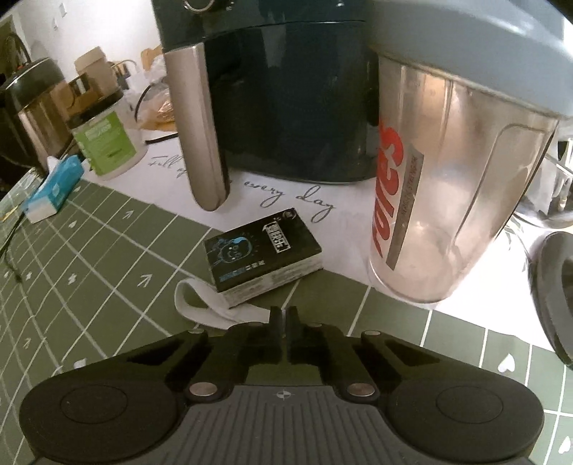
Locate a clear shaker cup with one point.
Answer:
(451, 186)

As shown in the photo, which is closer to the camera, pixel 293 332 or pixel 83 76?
pixel 293 332

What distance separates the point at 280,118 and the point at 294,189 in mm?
68

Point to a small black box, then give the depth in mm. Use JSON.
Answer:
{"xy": [261, 258], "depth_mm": 159}

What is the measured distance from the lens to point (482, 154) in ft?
0.202

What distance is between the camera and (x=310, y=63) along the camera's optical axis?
14.0cm

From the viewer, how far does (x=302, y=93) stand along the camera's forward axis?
159mm

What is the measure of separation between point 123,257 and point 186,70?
0.547 ft

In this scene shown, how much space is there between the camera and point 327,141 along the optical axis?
187 mm

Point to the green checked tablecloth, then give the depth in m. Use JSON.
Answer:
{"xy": [89, 258], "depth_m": 0.217}

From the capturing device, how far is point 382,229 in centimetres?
12.9

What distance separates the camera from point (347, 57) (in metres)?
0.133

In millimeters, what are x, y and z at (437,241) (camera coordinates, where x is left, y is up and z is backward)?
(-66, 2, -102)

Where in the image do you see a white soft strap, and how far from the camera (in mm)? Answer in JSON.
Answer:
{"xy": [211, 310], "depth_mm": 169}

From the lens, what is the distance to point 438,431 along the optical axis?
4.1cm

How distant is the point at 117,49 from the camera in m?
0.635

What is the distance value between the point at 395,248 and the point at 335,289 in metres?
0.055

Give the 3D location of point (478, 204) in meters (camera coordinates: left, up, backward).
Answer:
(-0.070, 0.016, -0.077)

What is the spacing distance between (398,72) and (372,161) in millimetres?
135

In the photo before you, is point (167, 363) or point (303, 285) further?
point (303, 285)

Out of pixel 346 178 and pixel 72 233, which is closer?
pixel 346 178
